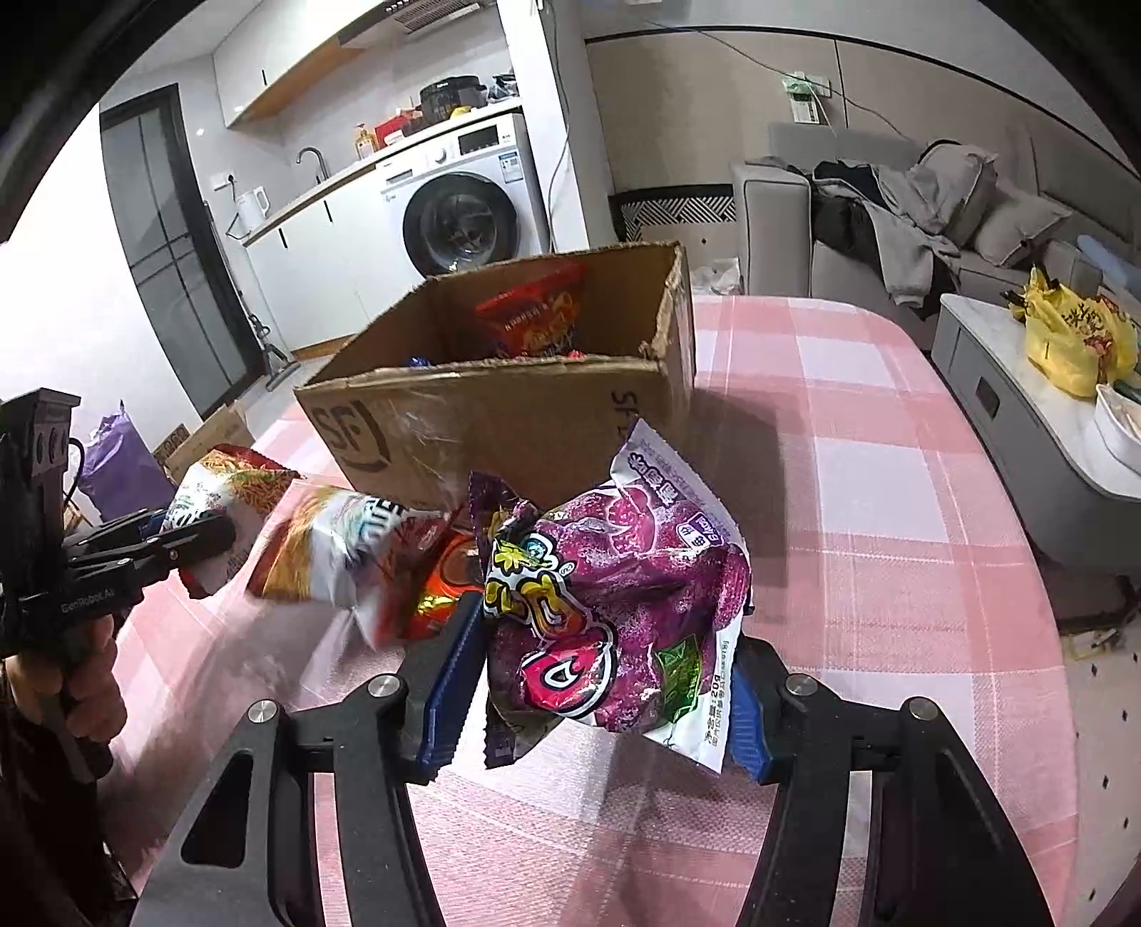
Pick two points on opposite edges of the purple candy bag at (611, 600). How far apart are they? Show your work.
Real size ≈ 6.4 cm
Opposite edges: (485, 609), (749, 591)
Size in the image = √((749 - 485)² + (609 - 591)²) = 265 px
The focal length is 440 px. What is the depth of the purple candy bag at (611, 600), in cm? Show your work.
Depth = focal length · real size / size in the image = 440 · 6.4 / 265 = 10.6 cm
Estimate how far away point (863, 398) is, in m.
0.295
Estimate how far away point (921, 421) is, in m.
0.265
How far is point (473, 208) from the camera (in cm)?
151.3
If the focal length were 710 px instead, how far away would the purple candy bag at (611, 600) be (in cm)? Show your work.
Depth = focal length · real size / size in the image = 710 · 6.4 / 265 = 17.1 cm
